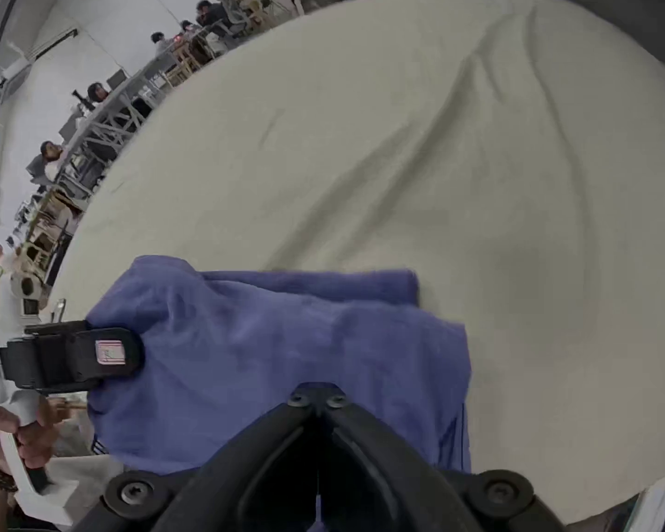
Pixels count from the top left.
A string stretched from the point at x=130, y=183 to the point at x=447, y=187 would measure 73 cm.
A string stretched from the point at x=407, y=210 to the point at x=172, y=107 would measure 110 cm.
A string stretched from the point at x=529, y=340 to the point at x=479, y=399 would measure 5 cm.
